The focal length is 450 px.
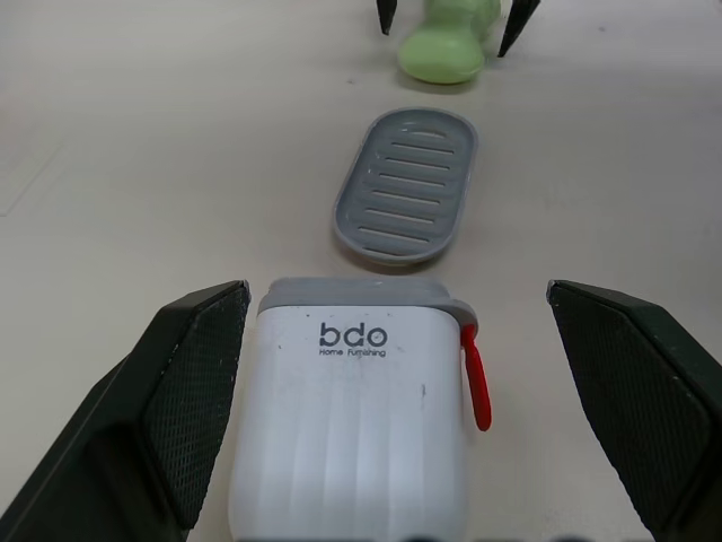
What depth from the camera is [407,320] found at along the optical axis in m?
0.129

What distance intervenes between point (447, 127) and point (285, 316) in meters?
0.146

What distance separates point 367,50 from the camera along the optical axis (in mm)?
283

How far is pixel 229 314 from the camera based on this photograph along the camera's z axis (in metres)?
0.097

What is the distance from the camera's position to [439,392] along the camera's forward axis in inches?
4.71

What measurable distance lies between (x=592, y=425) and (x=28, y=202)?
0.260 metres

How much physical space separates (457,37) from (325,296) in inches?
7.30

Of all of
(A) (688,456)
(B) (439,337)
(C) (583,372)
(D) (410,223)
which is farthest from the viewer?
(D) (410,223)

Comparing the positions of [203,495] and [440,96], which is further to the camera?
[440,96]

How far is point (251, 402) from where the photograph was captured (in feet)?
0.394

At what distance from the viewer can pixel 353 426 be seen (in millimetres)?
113

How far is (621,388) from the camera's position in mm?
75

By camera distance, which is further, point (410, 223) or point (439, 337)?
point (410, 223)

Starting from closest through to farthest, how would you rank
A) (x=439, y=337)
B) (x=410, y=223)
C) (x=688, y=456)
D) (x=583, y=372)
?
(x=688, y=456) → (x=583, y=372) → (x=439, y=337) → (x=410, y=223)

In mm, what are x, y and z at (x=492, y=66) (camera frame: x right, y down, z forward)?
(80, -127, 272)

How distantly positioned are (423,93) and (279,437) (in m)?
0.211

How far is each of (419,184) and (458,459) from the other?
0.128 metres

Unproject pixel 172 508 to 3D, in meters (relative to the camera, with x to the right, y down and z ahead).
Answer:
(-0.029, 0.035, 0.065)

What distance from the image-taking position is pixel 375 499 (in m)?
0.105

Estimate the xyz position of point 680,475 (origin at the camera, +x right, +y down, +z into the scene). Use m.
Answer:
(0.045, 0.029, 0.062)

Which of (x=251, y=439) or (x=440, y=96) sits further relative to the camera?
(x=440, y=96)

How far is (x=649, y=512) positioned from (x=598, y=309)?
34mm

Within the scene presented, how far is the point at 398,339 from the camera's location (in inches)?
4.94
